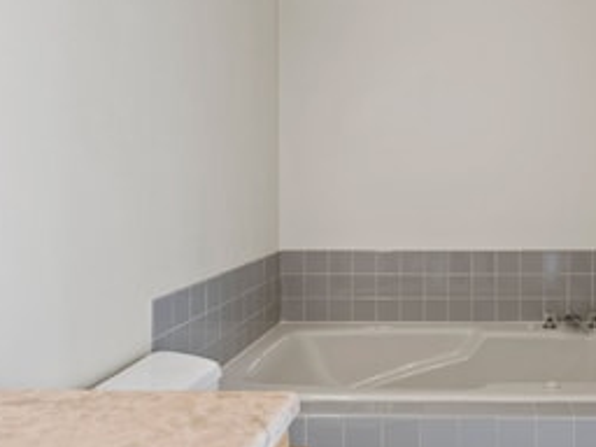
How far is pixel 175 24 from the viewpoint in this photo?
2.35 meters

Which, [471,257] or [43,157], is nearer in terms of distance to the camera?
[43,157]

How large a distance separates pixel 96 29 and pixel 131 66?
0.20 metres

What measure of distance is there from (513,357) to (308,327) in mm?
916

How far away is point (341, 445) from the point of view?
231 cm

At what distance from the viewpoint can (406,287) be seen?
3.41 metres

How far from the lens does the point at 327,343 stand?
3347mm

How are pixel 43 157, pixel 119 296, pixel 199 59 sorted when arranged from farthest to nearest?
pixel 199 59, pixel 119 296, pixel 43 157

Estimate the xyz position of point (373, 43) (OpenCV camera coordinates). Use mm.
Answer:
(351, -825, 3400)

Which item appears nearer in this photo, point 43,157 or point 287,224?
point 43,157

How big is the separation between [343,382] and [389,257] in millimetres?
587

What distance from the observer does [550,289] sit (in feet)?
10.7

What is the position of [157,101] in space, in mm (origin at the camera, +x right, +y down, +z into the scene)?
(-377, -347, 2235)

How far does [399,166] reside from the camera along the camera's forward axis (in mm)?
3409

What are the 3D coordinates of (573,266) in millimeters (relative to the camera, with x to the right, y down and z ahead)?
(1246, 202, 3239)

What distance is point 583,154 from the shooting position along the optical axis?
321 centimetres

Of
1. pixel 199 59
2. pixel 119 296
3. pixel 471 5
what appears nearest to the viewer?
pixel 119 296

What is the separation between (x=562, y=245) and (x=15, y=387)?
7.82ft

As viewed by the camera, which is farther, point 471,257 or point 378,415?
point 471,257

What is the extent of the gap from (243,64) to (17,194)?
1.52 metres

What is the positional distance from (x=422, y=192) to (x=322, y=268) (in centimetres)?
58

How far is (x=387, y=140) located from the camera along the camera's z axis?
11.2ft

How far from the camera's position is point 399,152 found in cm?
341
